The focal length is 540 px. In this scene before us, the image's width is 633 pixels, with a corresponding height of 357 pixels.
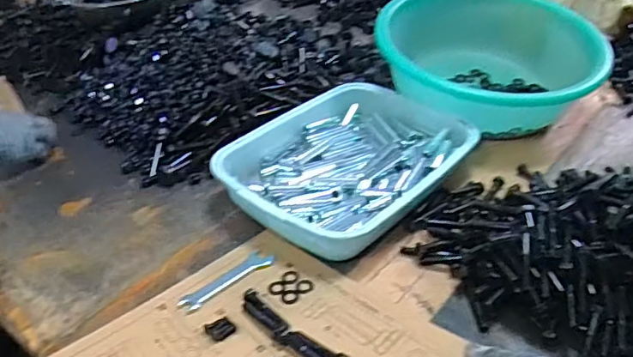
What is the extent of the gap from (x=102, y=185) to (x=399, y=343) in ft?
1.630

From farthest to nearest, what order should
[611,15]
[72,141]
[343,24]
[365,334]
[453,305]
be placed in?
1. [343,24]
2. [611,15]
3. [72,141]
4. [453,305]
5. [365,334]

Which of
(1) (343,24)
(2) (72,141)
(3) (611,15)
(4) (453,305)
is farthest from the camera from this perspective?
(1) (343,24)

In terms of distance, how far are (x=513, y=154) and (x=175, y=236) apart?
19.41 inches

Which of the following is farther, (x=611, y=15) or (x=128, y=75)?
(x=611, y=15)

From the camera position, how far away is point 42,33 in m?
1.083

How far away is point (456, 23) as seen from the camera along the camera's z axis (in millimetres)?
943

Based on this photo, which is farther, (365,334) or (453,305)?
(453,305)

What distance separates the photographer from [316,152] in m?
0.752

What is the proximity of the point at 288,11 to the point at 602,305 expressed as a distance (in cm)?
103.3

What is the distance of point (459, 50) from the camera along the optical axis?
0.963 meters

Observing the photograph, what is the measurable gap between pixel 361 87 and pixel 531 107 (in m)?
0.254

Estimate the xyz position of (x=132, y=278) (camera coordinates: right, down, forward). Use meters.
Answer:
(-0.204, 0.111, 0.597)

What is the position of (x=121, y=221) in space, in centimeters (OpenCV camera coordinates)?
(-24.7, 5.5, 68.1)

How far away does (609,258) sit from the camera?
49.6 cm

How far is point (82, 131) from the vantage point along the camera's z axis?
87.5 centimetres

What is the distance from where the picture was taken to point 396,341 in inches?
19.21

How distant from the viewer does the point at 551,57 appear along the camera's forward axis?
2.991 feet

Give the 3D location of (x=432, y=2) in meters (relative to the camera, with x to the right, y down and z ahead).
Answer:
(0.200, -0.304, 0.926)

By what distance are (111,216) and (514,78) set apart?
71.0 cm

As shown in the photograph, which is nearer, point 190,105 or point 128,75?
point 190,105

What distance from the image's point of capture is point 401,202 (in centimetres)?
62.6

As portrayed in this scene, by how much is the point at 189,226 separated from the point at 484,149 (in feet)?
1.437
